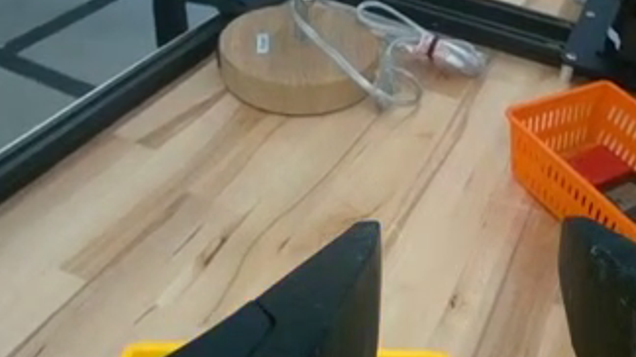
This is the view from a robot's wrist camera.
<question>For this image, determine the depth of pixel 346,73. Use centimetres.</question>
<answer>Close to 53.8 cm.</answer>
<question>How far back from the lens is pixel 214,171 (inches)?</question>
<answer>It's about 19.3 in away.</answer>
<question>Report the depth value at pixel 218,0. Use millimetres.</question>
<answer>Approximately 634 mm.</answer>
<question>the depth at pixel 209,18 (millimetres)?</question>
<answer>It's 661 mm away.</answer>
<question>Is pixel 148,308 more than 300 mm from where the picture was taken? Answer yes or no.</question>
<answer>yes</answer>
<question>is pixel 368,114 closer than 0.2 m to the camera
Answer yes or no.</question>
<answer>no</answer>
